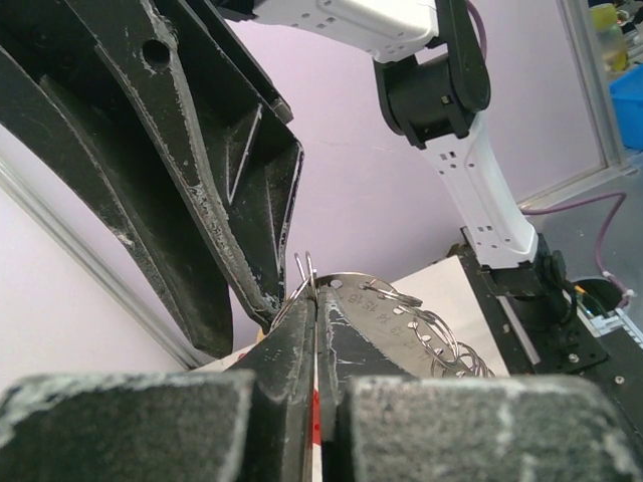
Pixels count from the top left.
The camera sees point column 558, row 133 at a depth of 30.9 inches.
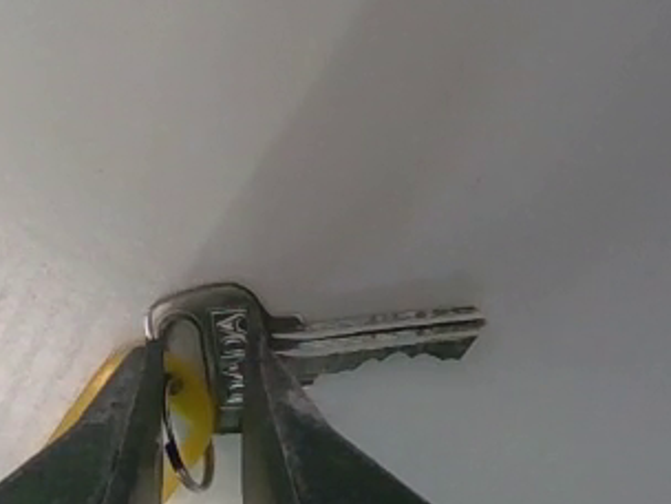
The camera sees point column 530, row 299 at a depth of 6.1 inches.
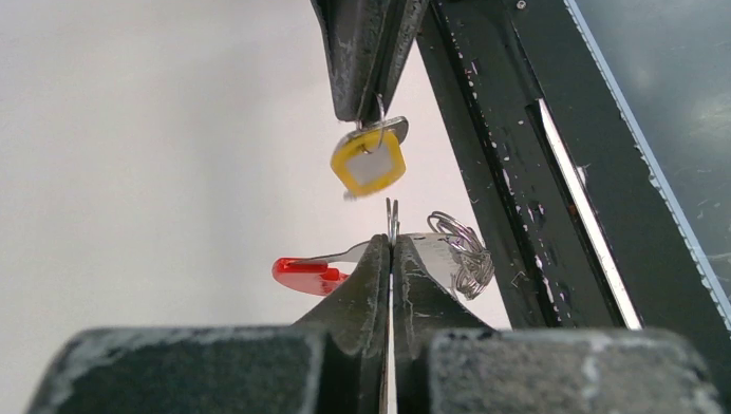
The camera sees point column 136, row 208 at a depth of 17.4 inches.
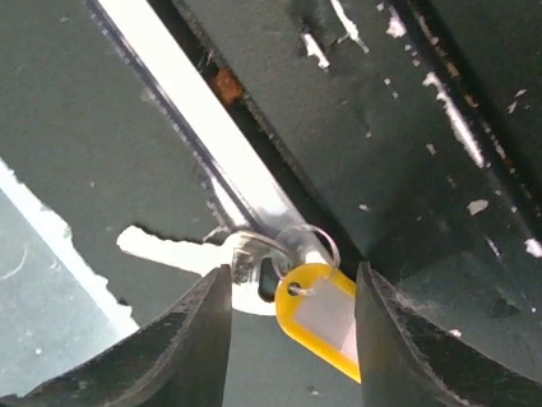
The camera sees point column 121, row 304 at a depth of 7.0 inches.
